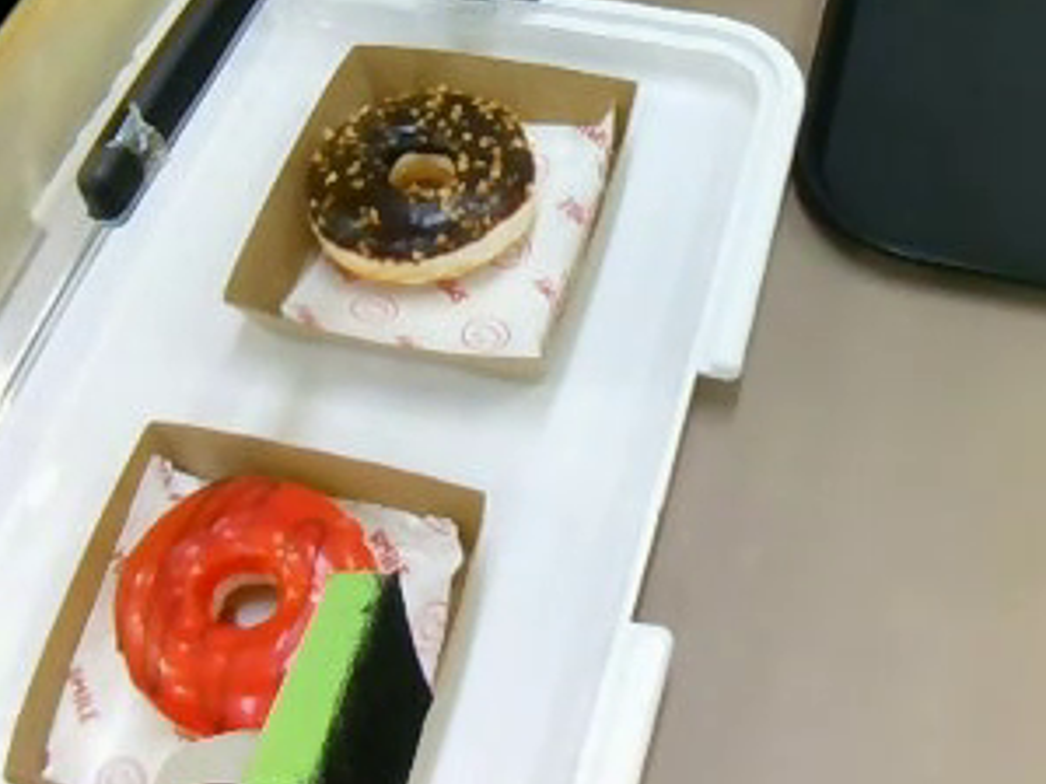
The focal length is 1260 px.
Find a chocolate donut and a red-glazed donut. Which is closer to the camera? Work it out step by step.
Chocolate donut: pixel (425, 183), depth ≈ 49.2 cm
Red-glazed donut: pixel (246, 533), depth ≈ 39.5 cm
Comparison: 39.5 < 49.2
Closer to the camera: red-glazed donut
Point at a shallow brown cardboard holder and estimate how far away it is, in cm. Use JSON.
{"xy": [208, 453], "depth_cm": 42.8}
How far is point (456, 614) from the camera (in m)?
0.41
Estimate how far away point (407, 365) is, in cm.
47.6
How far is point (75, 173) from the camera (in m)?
0.30
